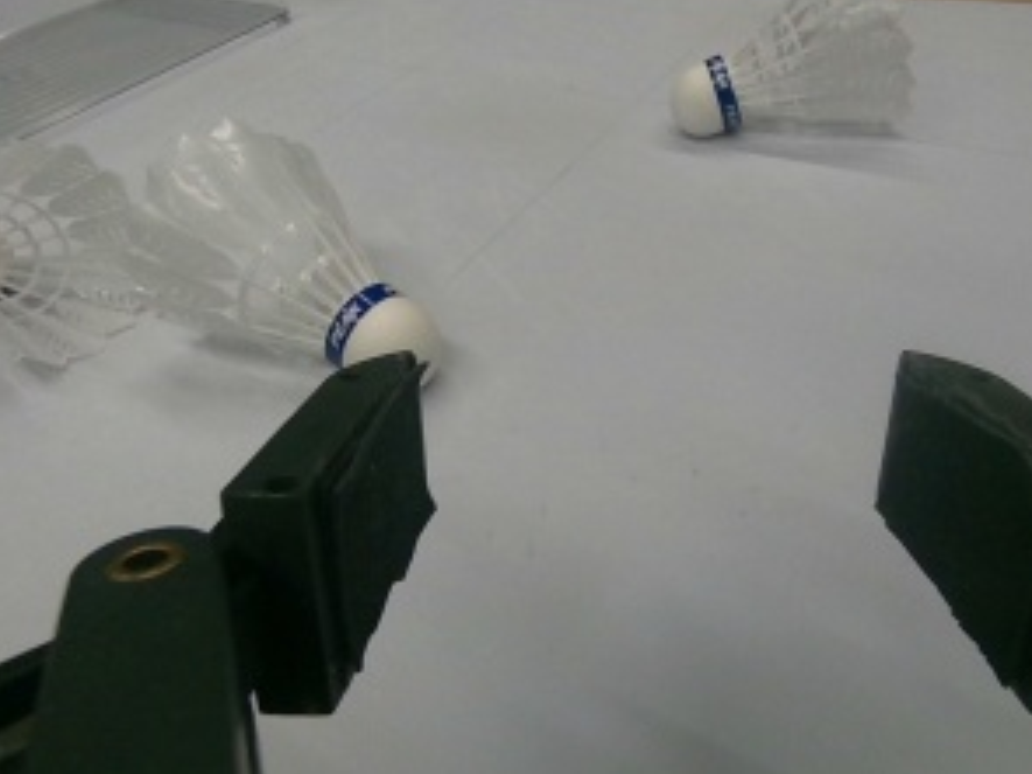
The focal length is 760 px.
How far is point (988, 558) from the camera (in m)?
0.079
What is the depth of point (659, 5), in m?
0.402
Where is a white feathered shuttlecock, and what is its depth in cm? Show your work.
Pixel: (36, 190)
Opposite edges: (9, 146), (21, 359)
Apparent size = sqrt((21 - 9)^2 + (359 - 146)^2) = 213 px
Actual size: about 6.0 cm
Depth = focal length * actual size / apparent size = 760 * 6.0 / 213 = 21.4 cm
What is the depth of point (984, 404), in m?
0.082
